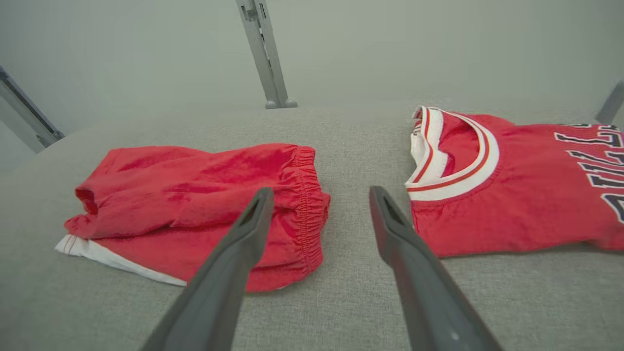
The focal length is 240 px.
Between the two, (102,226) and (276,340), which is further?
(102,226)

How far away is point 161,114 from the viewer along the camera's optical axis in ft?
2.92

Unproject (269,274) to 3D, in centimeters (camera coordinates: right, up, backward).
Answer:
(-3.2, -7.6, -18.2)

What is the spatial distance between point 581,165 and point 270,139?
1.114ft

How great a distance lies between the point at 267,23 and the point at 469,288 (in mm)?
719

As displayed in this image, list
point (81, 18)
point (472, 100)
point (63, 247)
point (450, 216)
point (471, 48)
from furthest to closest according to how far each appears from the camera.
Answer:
1. point (81, 18)
2. point (471, 48)
3. point (472, 100)
4. point (63, 247)
5. point (450, 216)

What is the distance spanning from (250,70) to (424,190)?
688 millimetres

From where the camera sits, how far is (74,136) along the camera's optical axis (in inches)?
20.60

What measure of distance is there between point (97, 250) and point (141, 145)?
0.787 feet

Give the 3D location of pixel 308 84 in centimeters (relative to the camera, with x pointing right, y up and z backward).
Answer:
(-0.9, 27.7, -73.9)

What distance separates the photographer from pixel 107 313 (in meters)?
0.20

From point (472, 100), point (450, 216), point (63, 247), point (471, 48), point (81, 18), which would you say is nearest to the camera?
point (450, 216)

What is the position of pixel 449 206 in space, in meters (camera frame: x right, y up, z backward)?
(0.116, -0.027, -0.201)

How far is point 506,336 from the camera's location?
149mm

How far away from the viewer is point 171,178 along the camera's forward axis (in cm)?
26.6

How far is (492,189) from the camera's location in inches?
7.93

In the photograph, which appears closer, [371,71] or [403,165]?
[403,165]

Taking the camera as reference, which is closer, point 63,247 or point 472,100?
point 63,247

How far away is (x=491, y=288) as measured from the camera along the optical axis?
0.559 feet

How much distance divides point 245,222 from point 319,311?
0.13m

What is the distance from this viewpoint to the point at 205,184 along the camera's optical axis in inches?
9.12

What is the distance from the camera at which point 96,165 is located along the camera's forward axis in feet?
1.27

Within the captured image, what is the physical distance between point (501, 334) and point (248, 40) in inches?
30.78
